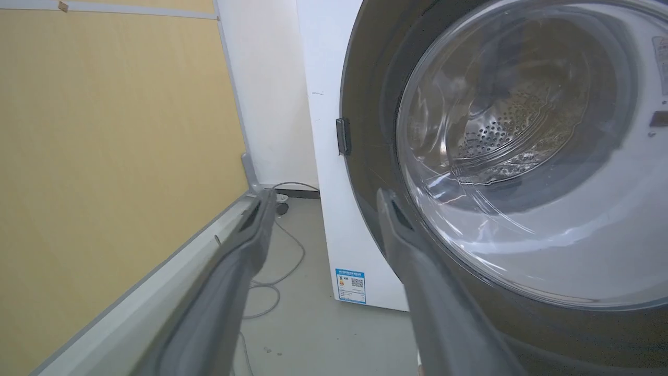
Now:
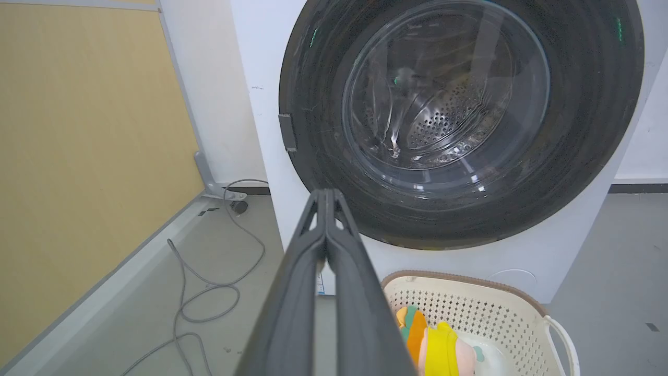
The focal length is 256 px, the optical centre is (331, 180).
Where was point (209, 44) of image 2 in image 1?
[260, 50]
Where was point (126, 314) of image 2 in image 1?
[173, 305]
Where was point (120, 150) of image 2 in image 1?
[177, 149]
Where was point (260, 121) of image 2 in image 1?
[316, 126]
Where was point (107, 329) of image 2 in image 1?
[156, 317]
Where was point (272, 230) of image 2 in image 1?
[315, 233]
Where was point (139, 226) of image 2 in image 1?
[189, 222]
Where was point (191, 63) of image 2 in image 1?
[243, 69]
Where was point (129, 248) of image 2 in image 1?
[179, 241]
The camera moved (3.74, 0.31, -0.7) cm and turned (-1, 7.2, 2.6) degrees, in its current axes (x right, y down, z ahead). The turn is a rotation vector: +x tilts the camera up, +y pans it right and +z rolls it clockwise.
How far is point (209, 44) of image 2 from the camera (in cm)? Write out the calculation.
Match in image 1: (260, 50)
Lens distortion: small
With the camera's turn undone = (260, 50) rotated by (1, -7.2, -2.6) degrees = (217, 42)
Parallax in x = 217 - 209 = 8 px, too small to triangulate
Depth by eye ~ 91.2 cm
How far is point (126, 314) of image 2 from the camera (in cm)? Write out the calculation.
Match in image 1: (173, 305)
Lens distortion: too large to triangulate
Depth by eye ~ 69.6 cm
